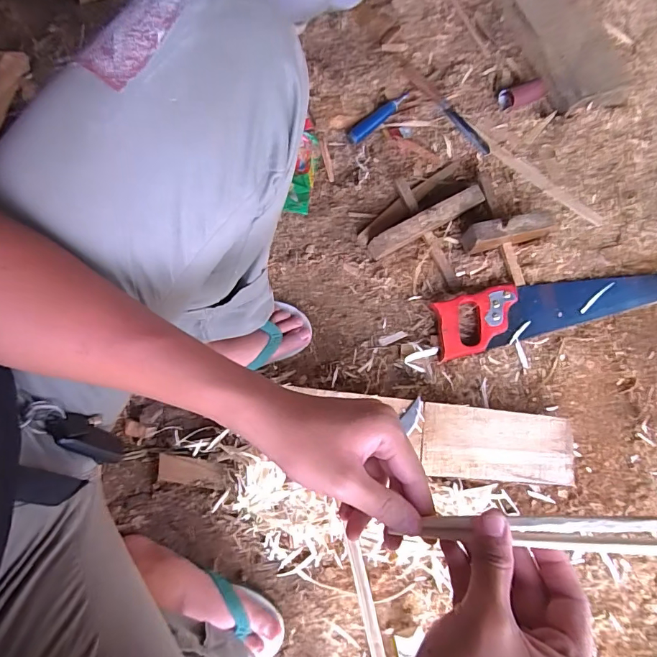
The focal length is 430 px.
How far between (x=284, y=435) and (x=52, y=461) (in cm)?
24.6

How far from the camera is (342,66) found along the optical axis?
30.99 inches

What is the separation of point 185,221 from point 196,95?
0.084 metres

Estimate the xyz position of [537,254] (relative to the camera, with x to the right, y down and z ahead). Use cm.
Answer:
(32.9, -11.7, 68.1)

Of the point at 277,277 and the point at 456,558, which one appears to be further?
the point at 277,277

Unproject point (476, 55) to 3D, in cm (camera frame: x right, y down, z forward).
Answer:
(26.4, -48.7, 77.0)

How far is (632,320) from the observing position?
2.167 ft

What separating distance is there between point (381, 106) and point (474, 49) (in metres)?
0.205

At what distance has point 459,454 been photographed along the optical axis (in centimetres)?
57.5

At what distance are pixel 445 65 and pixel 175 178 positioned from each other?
2.234ft

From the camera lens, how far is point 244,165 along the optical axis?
304mm

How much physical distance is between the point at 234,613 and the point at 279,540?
0.103 meters

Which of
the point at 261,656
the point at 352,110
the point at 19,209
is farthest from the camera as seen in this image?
the point at 352,110

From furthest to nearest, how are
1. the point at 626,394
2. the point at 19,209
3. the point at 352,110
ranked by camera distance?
1. the point at 352,110
2. the point at 626,394
3. the point at 19,209

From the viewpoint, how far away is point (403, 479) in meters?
0.296

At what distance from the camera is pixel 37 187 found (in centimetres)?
30.4

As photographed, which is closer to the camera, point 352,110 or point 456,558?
point 456,558

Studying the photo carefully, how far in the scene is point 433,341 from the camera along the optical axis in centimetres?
65.7

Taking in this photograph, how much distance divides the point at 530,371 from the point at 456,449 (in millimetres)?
180

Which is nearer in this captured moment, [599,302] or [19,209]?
[19,209]

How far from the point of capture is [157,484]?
61.8 cm

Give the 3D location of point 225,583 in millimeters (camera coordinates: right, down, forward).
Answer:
(-142, 350, 592)

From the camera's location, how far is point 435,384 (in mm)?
641
